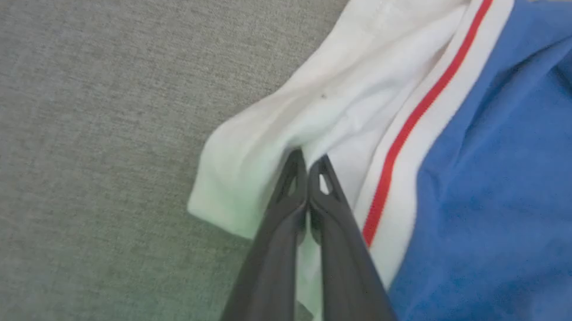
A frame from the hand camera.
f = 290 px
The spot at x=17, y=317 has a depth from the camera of 0.099 m.
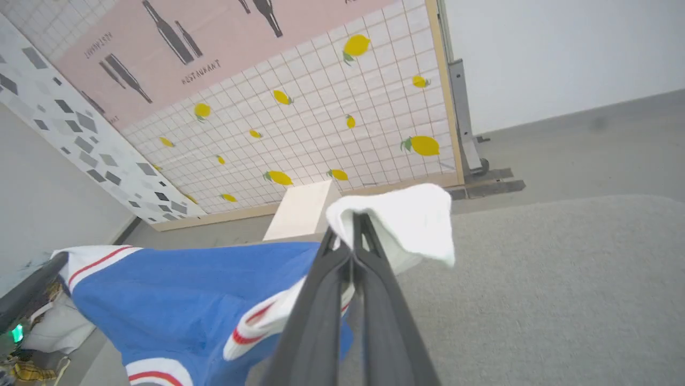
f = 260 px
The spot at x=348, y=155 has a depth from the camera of 0.960 m.
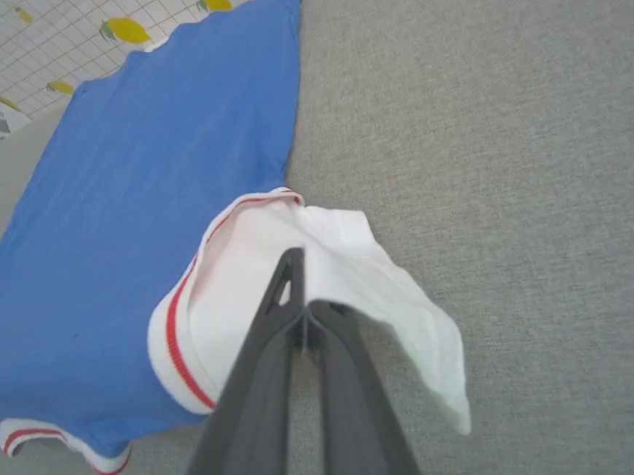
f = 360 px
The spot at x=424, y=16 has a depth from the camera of 0.270 m.
